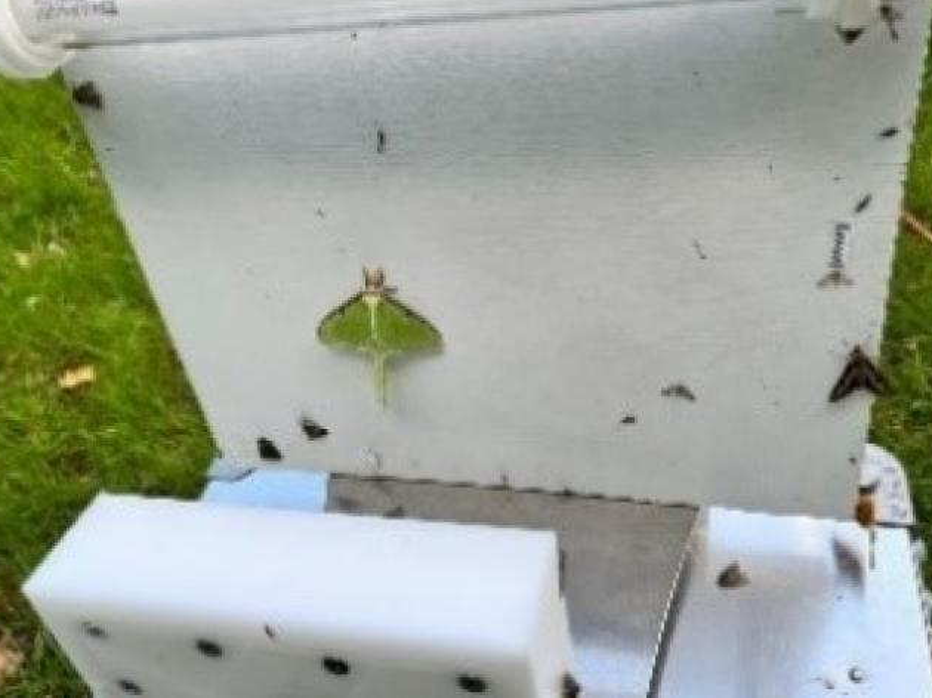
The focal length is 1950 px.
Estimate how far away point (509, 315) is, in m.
1.304
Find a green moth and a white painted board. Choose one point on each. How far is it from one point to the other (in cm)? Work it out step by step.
Green moth: at (377, 329), depth ≈ 133.1 cm
White painted board: at (530, 240), depth ≈ 126.2 cm
Offset in the image plane ≈ 11.9 cm
Depth offset = 133.1 − 126.2 = 6.9 cm
Distance = √(offset in the image plane² + depth offset²) = √(11.9² + 6.9²) = 13.8 cm
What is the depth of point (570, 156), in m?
1.215
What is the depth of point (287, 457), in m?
1.453
